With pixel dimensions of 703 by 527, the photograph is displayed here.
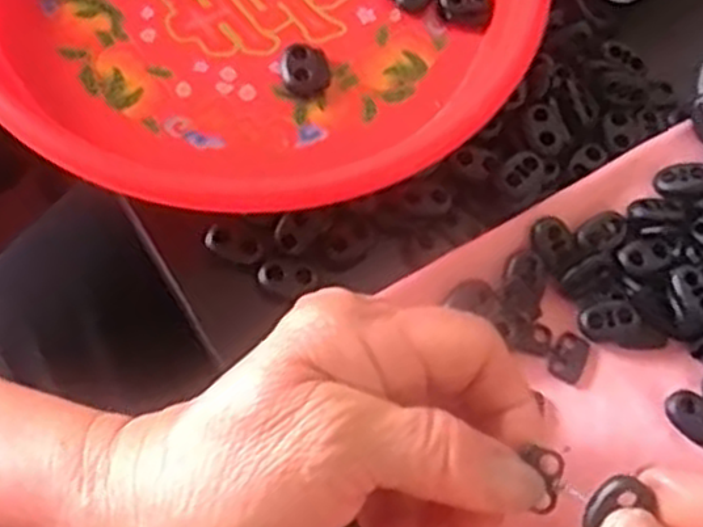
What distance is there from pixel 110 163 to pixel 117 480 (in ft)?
0.371

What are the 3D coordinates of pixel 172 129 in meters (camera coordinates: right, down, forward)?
(-0.069, -0.051, 0.338)

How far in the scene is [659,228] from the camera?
33.9cm

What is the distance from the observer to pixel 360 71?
0.355 m

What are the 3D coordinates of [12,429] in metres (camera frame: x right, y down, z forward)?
(-0.101, 0.049, 0.266)

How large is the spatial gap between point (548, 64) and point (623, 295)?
94 millimetres

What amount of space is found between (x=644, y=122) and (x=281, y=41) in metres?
0.147

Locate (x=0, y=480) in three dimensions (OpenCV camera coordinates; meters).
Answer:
(-0.102, 0.062, 0.259)

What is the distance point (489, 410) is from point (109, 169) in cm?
15.0

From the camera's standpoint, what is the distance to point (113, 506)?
0.250m

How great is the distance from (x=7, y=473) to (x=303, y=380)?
0.304ft

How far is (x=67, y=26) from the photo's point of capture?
0.348 meters

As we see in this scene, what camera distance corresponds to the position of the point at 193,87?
0.345m

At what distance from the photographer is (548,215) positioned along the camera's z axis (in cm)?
34.3

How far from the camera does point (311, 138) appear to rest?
1.130ft

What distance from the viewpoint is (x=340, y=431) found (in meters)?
0.237

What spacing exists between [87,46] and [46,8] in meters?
0.024

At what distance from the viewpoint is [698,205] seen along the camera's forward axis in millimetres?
350
